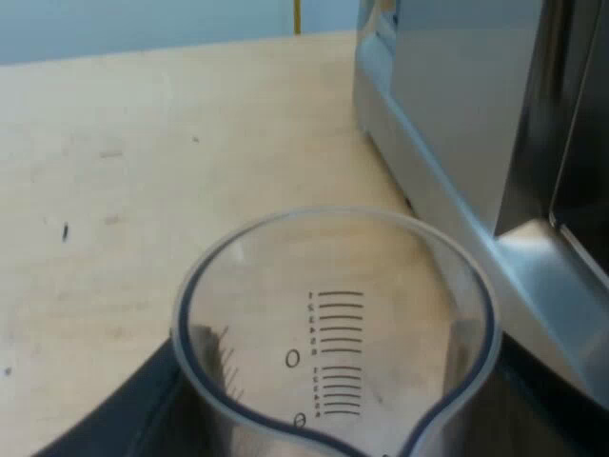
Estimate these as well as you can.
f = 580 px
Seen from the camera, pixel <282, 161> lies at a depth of 12.8 in.
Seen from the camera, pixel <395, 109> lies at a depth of 10.9 in.
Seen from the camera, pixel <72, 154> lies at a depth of 13.0 in.
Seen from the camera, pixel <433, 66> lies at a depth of 9.1 in.
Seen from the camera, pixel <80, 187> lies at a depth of 12.1 in.
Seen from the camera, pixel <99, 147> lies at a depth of 13.2 in.
